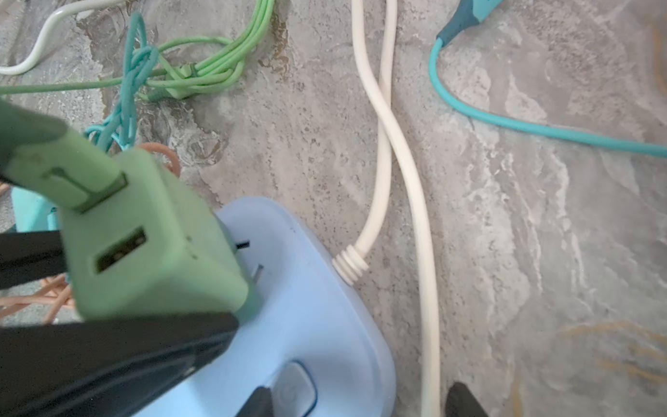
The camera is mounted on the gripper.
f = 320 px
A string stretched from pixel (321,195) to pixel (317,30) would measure 10.0 cm.
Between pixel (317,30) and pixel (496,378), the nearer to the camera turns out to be pixel (496,378).
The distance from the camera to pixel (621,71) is 12.8 cm.
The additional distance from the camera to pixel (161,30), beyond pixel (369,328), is 14.4 cm.
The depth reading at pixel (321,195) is 15.5 cm.
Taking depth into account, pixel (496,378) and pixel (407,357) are 3.1 cm apart.
